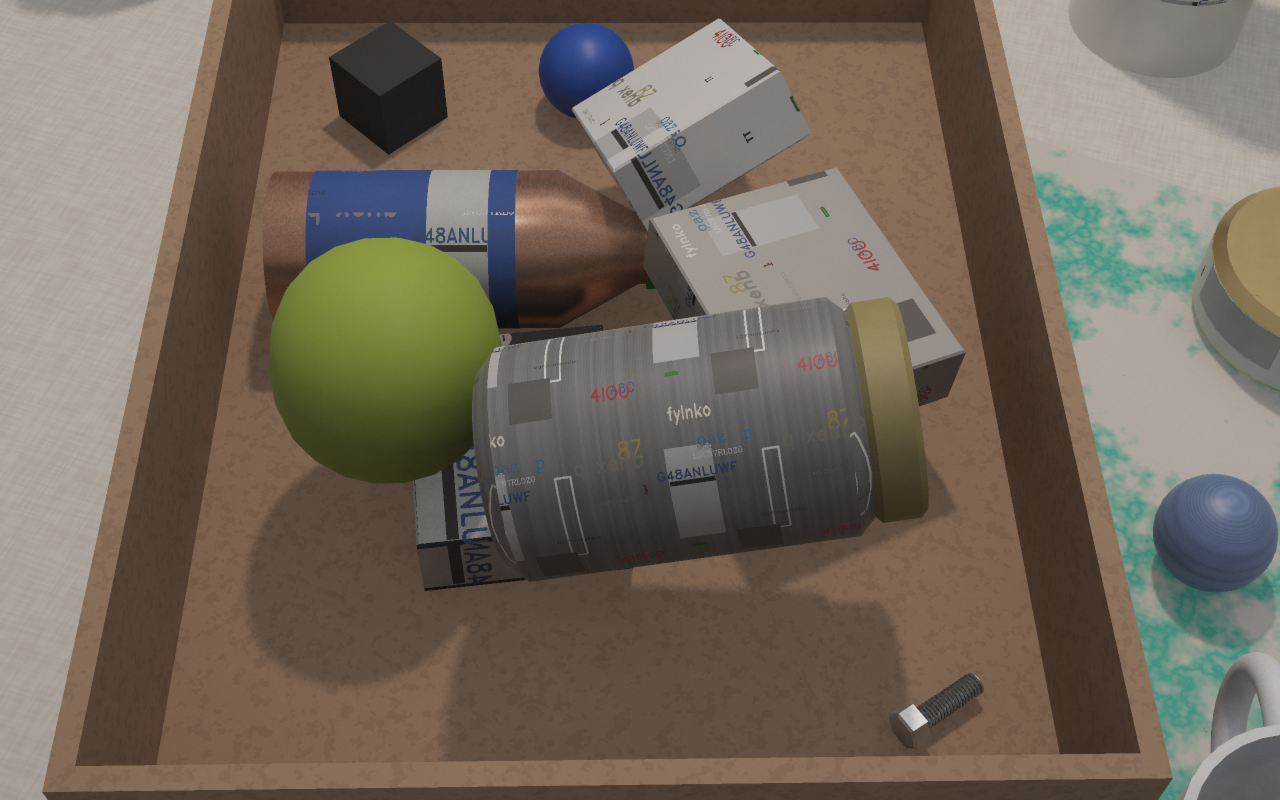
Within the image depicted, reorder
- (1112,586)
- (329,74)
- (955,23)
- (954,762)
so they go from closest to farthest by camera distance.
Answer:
(954,762)
(1112,586)
(955,23)
(329,74)

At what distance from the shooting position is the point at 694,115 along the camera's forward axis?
56.3 cm

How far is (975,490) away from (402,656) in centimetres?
20.9

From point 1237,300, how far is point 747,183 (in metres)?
0.20

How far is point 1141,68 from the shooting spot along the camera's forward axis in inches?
27.71

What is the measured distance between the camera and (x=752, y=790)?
16.90 inches

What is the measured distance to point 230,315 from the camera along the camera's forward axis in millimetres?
607

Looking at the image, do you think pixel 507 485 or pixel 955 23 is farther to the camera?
pixel 955 23

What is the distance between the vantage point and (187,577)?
1.778 ft

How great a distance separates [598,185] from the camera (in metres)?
0.66

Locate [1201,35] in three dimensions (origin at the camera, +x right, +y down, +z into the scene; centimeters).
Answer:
(24.1, -15.6, 68.7)

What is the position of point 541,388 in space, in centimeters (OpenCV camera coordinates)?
(-2.8, -0.3, 45.3)

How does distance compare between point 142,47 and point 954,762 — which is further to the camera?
point 142,47

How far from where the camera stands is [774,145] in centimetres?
57.0

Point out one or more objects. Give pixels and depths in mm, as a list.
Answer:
- ball (581, 64): 649 mm

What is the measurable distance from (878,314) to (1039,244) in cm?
11.5

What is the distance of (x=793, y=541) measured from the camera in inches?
18.24

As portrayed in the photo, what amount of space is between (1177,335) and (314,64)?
379 mm
